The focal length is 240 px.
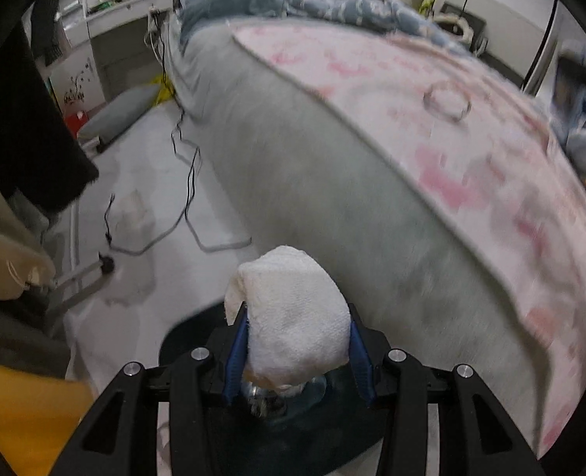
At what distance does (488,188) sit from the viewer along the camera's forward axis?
0.485ft

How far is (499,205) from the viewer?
139 mm

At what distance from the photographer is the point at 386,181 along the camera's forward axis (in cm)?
17.1

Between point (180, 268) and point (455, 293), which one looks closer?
point (455, 293)

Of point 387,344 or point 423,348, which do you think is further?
point 423,348

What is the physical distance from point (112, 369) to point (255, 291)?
0.569 m

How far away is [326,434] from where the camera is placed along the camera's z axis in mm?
343

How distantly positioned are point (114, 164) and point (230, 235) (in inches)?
24.80

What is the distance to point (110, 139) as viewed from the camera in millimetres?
781

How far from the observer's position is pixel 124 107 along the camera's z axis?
810mm

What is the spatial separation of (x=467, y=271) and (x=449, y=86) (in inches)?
16.03

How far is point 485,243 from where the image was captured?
0.415ft

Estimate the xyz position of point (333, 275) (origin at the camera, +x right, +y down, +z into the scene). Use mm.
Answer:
(41, 37, 240)

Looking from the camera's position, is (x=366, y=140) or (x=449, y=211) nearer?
(x=449, y=211)

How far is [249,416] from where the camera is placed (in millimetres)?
368

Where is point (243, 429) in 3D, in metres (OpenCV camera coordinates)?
(-0.088, 0.326, 0.308)

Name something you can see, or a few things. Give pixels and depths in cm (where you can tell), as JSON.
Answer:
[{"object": "pink printed blanket", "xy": [475, 153], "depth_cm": 17.3}, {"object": "thin tape ring", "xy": [447, 101]}, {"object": "bed", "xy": [338, 208], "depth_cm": 20.8}, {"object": "dark round trash bin", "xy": [190, 337], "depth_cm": 23.4}]

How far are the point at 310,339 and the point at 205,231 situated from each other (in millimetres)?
563
